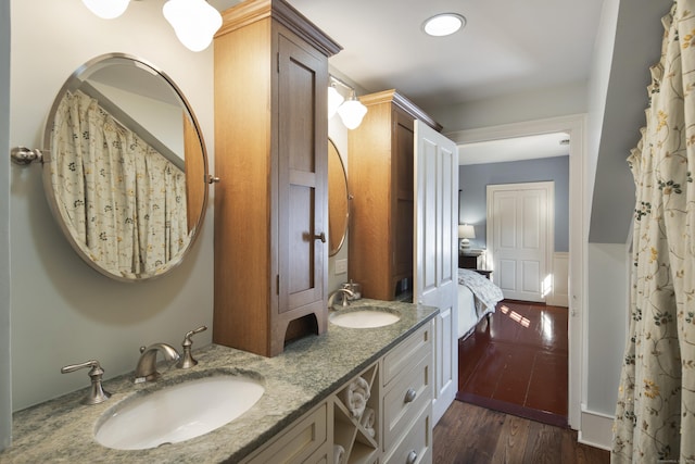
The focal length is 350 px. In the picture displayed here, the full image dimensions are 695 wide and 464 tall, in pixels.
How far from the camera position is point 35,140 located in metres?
0.92

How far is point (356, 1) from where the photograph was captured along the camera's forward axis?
156 centimetres

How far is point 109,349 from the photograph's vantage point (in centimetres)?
108

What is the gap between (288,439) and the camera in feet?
3.02

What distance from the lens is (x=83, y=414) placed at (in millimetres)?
881

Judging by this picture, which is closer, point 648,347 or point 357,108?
point 648,347

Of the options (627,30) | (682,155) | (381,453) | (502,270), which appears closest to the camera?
(682,155)

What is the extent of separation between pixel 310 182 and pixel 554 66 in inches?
71.9

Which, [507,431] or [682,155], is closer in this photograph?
[682,155]

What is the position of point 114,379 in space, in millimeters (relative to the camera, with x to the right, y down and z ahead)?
(-725, 460, 1079)

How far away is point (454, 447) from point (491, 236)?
182 inches

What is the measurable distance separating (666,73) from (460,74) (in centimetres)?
143

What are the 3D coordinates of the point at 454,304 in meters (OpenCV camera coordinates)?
(0.87, 0.59, 2.81)

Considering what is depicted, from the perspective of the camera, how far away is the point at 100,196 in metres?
1.03

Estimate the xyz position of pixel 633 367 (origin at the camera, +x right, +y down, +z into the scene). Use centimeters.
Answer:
(110, 52, 133)

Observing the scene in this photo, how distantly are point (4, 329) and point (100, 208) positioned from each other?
428 mm

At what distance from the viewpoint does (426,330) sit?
1863 mm

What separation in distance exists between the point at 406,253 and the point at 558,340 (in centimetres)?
282

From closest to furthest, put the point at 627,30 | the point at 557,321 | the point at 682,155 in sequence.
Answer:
the point at 682,155 → the point at 627,30 → the point at 557,321

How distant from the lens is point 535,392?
2.84 meters

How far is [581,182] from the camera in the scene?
2324 millimetres

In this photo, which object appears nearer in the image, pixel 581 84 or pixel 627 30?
pixel 627 30

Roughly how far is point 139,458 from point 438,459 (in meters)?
1.90
